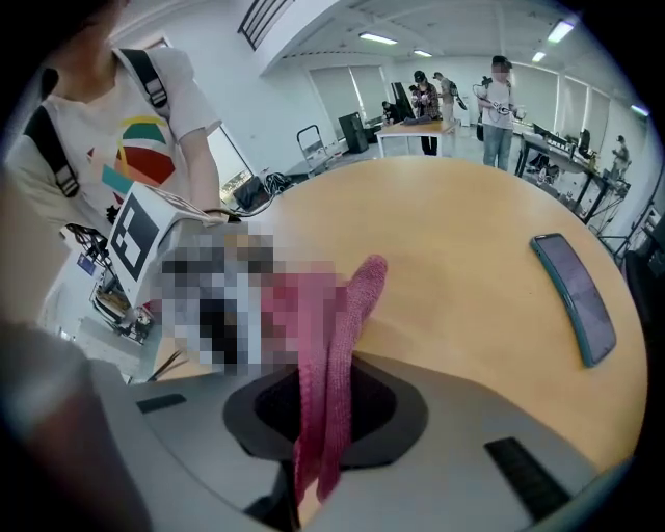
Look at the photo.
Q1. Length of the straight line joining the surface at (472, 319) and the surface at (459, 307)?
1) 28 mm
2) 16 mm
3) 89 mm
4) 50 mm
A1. 2) 16 mm

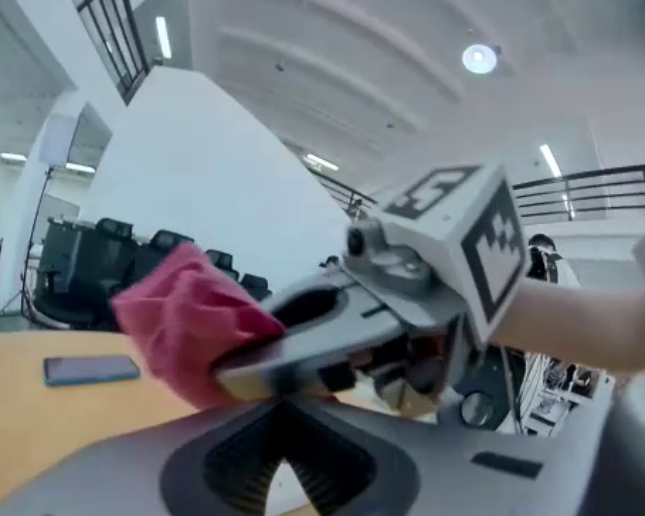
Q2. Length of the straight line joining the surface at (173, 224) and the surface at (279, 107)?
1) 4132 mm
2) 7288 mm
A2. 2) 7288 mm

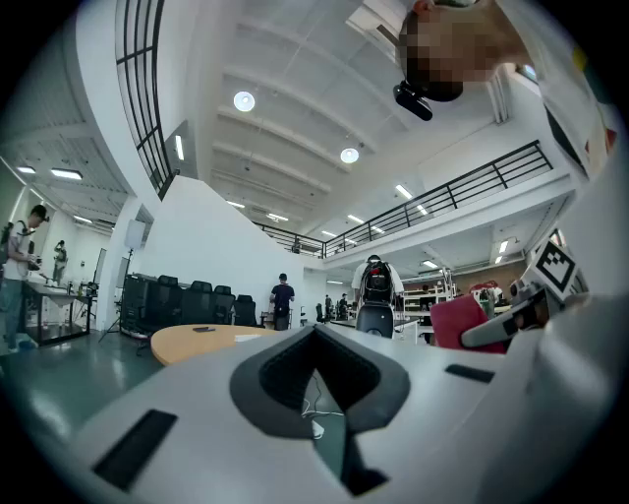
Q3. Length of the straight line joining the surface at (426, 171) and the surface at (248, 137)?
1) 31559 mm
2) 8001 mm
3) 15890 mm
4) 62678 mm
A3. 2) 8001 mm

